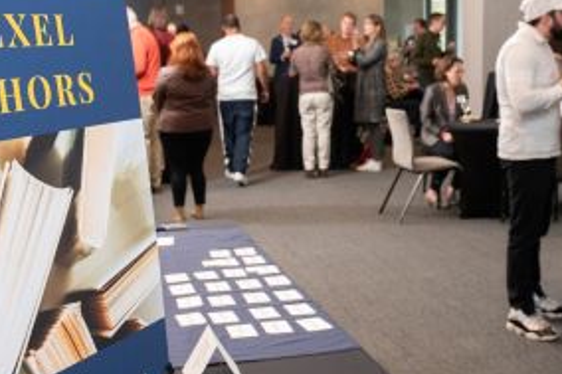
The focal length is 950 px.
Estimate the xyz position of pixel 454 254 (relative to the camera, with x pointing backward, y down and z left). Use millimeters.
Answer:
(-5832, 416, -1070)

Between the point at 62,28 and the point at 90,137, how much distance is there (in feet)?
0.54

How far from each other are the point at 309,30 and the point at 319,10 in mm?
8706

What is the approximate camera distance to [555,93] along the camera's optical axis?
3.84 metres

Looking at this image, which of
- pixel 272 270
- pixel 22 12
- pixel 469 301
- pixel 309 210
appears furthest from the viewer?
pixel 309 210

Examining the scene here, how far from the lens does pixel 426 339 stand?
4.22 metres

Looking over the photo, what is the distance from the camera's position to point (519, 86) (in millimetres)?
3898

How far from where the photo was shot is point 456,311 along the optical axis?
4.62 metres

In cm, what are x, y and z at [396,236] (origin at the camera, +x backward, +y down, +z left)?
(-641, 33, -78)

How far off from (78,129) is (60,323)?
279 millimetres

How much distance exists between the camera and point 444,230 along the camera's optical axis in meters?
6.56

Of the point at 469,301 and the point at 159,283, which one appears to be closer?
the point at 159,283

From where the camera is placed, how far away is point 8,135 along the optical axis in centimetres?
129

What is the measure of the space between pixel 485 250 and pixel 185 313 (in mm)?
4066

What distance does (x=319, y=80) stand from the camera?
8.91 meters

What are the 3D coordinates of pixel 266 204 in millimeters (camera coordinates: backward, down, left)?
(-7772, 144, 116)

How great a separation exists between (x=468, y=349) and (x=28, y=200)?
3.05m

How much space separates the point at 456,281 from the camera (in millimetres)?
5168

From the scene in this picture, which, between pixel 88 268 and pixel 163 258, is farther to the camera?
pixel 163 258

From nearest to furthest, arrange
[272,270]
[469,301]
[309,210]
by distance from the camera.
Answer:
[272,270]
[469,301]
[309,210]

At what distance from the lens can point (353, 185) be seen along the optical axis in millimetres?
8718

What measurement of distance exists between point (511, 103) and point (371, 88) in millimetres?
5565

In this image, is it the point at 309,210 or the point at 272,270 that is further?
the point at 309,210
